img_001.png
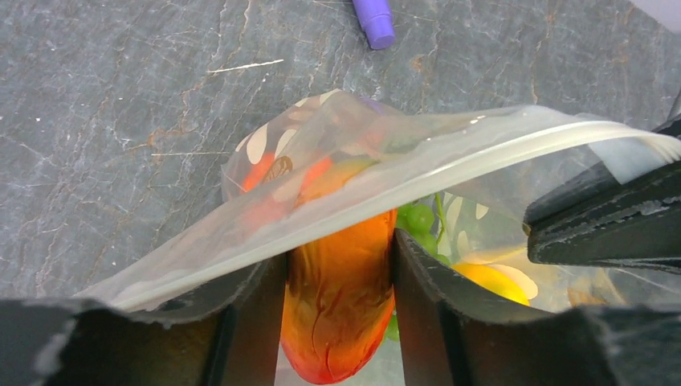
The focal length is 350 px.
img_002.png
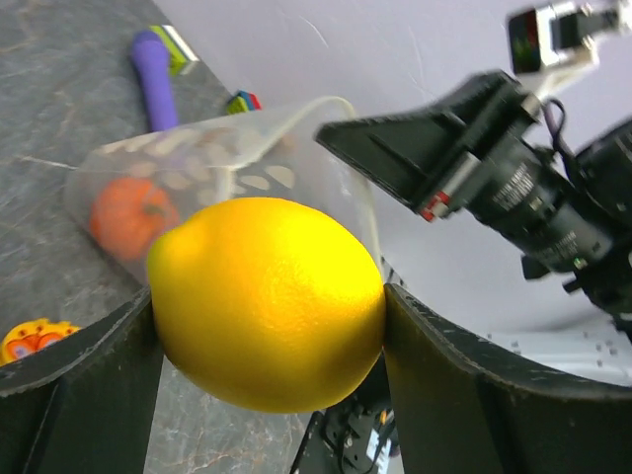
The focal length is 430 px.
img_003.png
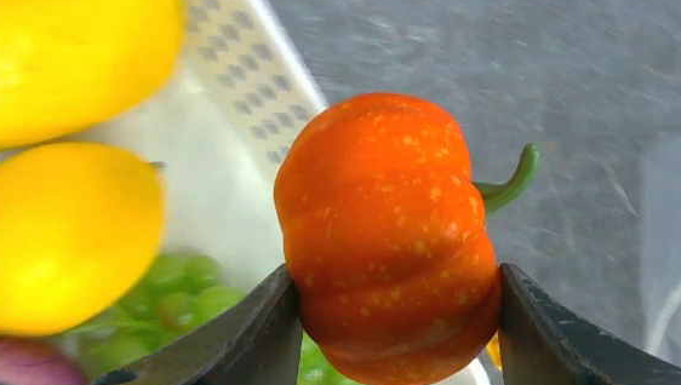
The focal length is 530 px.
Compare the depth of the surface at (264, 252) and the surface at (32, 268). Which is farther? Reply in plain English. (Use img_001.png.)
Out of the surface at (264, 252) and the surface at (32, 268), the one further from the camera is the surface at (32, 268).
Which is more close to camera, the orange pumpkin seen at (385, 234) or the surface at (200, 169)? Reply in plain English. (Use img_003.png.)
Weighing the orange pumpkin seen at (385, 234) against the surface at (200, 169) for camera distance, the nearer is the orange pumpkin seen at (385, 234).
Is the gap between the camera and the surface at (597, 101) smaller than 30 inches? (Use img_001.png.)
Yes.
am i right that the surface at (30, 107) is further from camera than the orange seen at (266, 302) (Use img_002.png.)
Yes.
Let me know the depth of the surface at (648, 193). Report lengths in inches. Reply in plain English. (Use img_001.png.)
In camera coordinates, the surface at (648, 193) has a depth of 2.8 inches.
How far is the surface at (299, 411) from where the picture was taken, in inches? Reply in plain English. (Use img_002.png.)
Measured from the camera, the surface at (299, 411) is 4.9 inches away.
